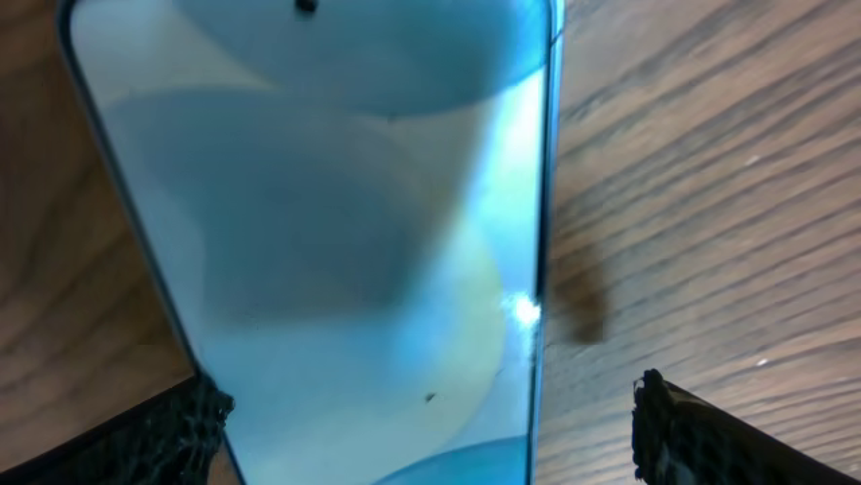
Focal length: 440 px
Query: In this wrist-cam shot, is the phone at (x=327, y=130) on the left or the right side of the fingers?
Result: I'd say left.
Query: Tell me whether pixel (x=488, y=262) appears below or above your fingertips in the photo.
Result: In the photo, pixel (x=488, y=262) is above the fingertips.
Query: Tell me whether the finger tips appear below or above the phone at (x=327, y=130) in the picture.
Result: The finger tips appear below the phone at (x=327, y=130) in the picture.
